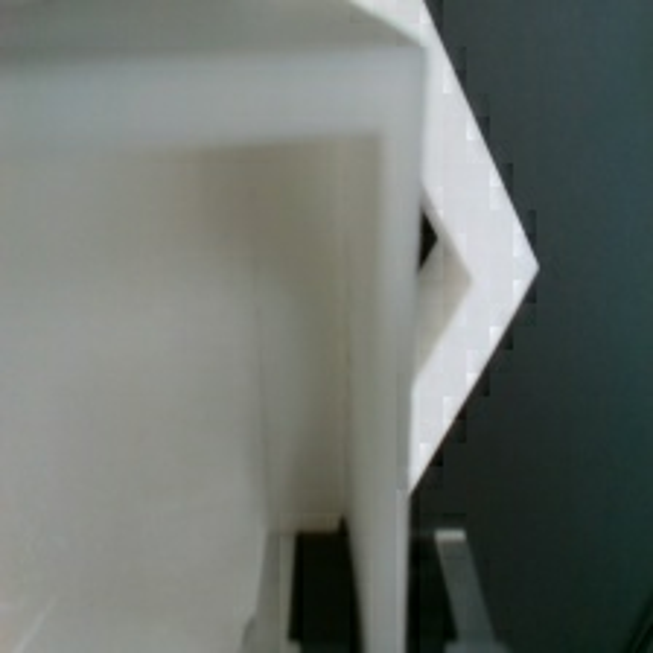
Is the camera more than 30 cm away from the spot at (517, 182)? Nope.
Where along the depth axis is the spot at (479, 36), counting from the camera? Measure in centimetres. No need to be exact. 18 cm.
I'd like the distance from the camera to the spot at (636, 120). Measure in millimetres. 203 mm.
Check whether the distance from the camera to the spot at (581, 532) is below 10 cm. Nope.
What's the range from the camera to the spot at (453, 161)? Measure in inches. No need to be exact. 6 in.
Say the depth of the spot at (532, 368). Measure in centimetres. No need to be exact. 22 cm.
